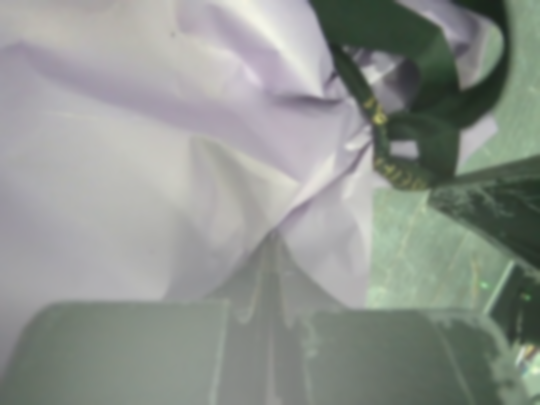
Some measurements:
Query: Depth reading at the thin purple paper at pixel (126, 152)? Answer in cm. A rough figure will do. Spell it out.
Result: Thirteen centimetres.
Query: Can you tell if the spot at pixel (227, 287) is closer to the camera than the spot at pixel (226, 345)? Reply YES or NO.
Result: NO.
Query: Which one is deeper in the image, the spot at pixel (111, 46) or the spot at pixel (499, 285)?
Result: The spot at pixel (499, 285).
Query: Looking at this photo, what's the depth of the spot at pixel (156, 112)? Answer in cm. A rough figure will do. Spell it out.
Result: Thirteen centimetres.
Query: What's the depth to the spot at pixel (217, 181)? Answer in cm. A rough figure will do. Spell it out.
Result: Fourteen centimetres.
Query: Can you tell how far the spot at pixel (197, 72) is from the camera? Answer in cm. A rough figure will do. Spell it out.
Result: Twelve centimetres.
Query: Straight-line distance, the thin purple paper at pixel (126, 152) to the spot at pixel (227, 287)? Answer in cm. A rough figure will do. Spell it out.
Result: Seven centimetres.
